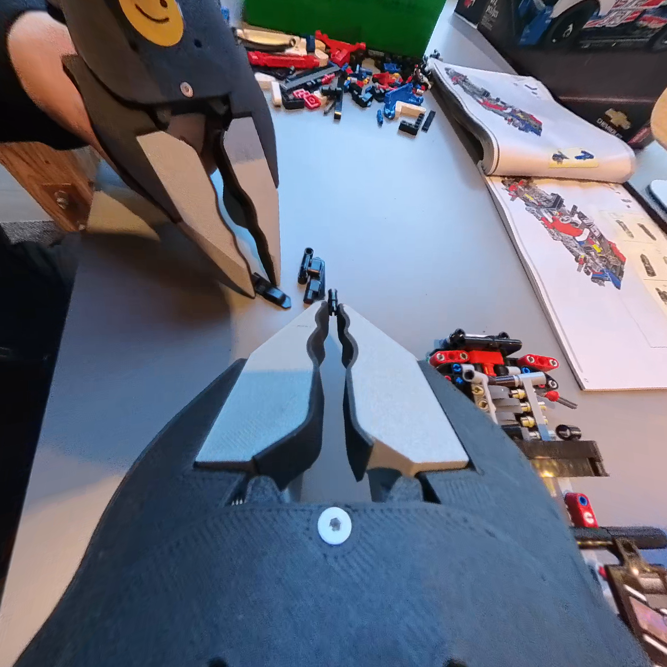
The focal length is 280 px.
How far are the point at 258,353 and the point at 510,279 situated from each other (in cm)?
25.1

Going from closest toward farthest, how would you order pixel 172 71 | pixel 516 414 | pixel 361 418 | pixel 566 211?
pixel 361 418
pixel 172 71
pixel 516 414
pixel 566 211

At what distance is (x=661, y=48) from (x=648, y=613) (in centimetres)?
59.1

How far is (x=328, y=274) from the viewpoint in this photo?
0.227 meters

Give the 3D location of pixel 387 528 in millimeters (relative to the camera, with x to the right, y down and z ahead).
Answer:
(9, 34, 49)

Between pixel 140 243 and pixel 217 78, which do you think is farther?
pixel 140 243

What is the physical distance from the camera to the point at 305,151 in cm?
29.3

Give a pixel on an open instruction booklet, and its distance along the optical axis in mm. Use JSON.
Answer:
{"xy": [577, 274], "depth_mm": 265}

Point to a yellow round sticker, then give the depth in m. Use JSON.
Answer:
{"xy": [153, 19], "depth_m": 0.129}

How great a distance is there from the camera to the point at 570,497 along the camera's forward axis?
159 millimetres

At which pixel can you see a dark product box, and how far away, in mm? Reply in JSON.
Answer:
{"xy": [592, 105], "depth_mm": 414}

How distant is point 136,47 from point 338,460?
23.0cm

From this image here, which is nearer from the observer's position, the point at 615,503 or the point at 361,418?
the point at 361,418

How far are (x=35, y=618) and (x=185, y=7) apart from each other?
286 mm

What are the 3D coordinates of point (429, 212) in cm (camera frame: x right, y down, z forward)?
(9.6, -12.1, 27.9)

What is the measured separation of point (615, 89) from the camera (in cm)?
39.0

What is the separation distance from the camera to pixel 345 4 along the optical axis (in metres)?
0.380

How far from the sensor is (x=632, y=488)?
0.603 ft

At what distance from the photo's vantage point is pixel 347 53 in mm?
378

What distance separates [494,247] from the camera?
271 millimetres
